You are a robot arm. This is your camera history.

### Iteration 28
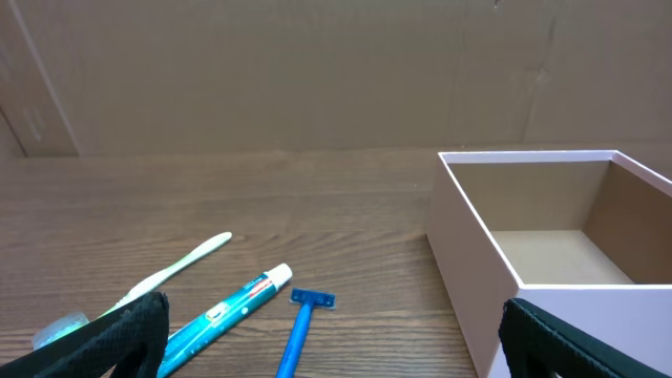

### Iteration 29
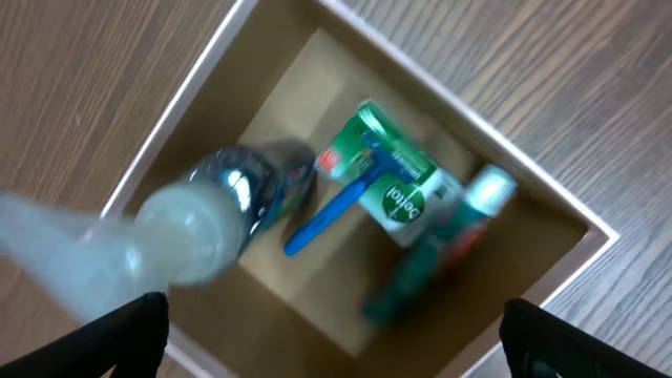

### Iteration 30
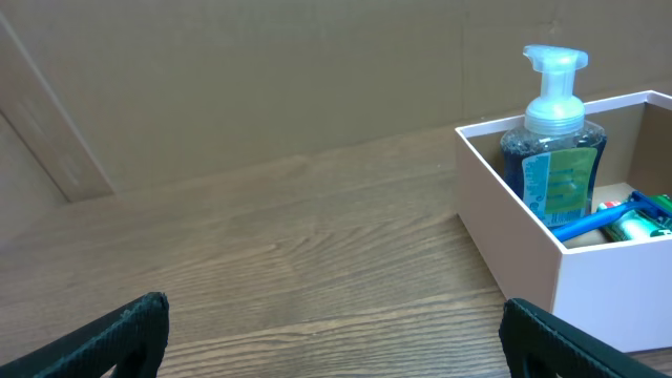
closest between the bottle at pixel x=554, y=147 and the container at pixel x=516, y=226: the container
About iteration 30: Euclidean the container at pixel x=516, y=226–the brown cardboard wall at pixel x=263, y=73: 45.1 cm
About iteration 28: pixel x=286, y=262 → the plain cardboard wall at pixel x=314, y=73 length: 32.8 cm
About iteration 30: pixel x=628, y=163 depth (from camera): 35.6 cm
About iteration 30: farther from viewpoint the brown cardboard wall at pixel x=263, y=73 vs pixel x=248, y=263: the brown cardboard wall at pixel x=263, y=73
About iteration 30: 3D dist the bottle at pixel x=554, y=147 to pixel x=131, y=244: 52.2 cm
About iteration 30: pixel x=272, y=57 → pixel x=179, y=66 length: 14.7 cm
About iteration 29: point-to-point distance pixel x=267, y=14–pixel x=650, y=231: 28.0 cm
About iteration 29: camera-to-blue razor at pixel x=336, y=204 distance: 22.3 cm
